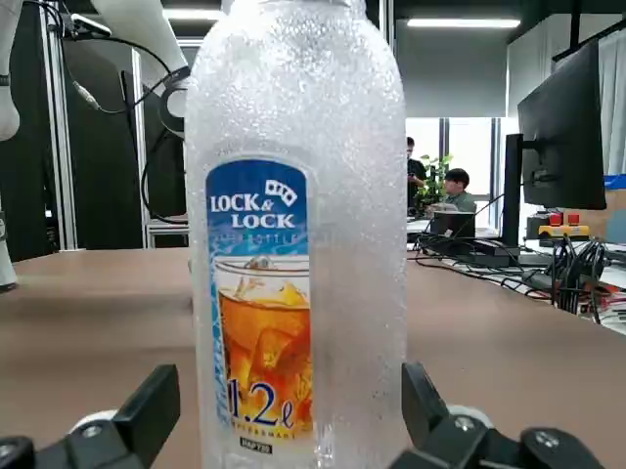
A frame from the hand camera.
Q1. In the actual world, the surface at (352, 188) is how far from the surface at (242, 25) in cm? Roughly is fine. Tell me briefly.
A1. The distance is about 6 centimetres.

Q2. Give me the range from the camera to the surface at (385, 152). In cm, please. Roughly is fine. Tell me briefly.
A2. Roughly 13 centimetres from the viewpoint.

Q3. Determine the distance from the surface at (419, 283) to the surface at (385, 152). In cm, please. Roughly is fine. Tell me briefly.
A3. It comes to 62 centimetres.

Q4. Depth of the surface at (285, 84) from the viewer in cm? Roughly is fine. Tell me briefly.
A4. It's about 12 centimetres away.

